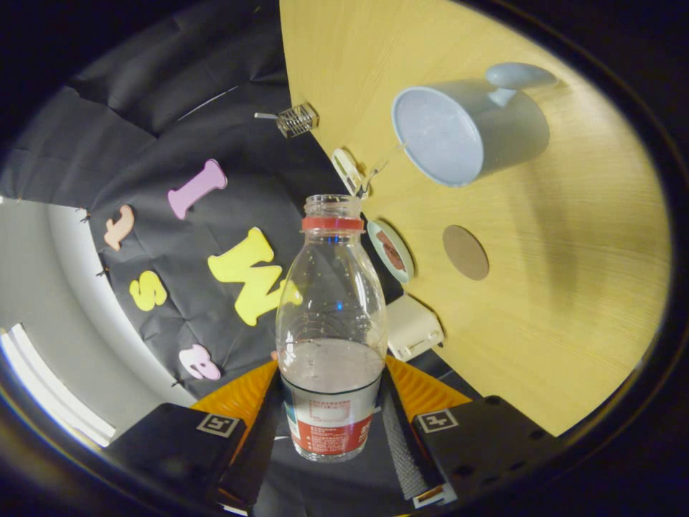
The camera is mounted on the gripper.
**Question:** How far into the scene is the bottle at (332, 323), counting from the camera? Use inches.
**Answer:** About 3.8 inches

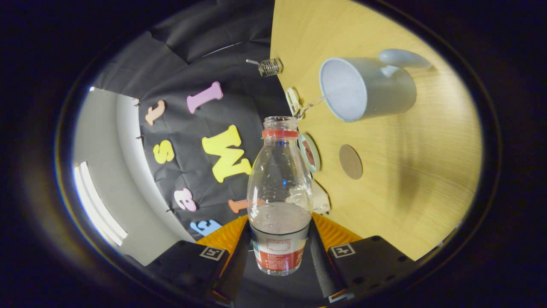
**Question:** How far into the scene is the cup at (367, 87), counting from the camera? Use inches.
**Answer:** About 3.9 inches

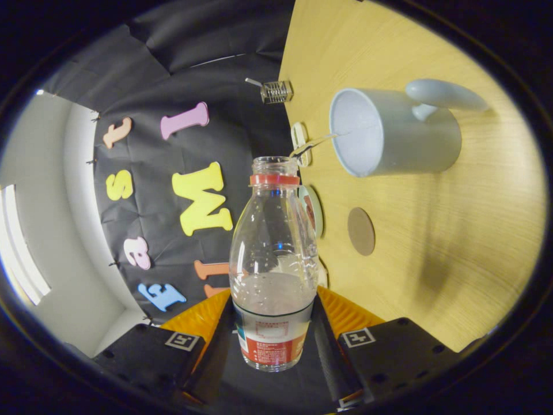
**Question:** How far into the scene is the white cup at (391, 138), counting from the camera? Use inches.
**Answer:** About 4.5 inches

